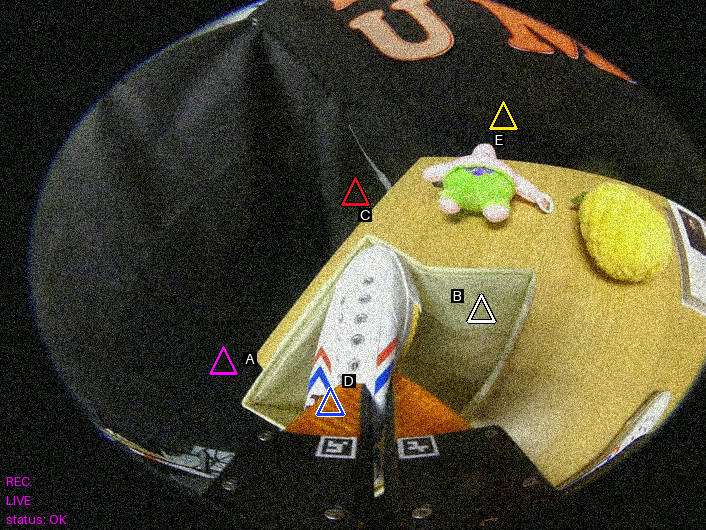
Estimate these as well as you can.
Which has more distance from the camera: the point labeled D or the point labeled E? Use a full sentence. From the camera's viewpoint, the farther of the point labeled E and the point labeled D is the point labeled E.
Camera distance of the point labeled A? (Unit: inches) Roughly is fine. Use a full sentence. The z-distance from the camera to the point labeled A is 32 inches.
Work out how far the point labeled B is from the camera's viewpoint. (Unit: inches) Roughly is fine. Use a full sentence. The picture puts the point labeled B at a depth of 9 inches.
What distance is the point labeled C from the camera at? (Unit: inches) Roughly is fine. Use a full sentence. The point labeled C lies at roughly 44 inches from the camera.
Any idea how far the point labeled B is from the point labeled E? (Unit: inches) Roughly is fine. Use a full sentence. The point labeled E lies at a distance from the point labeled B of about 27 inches.
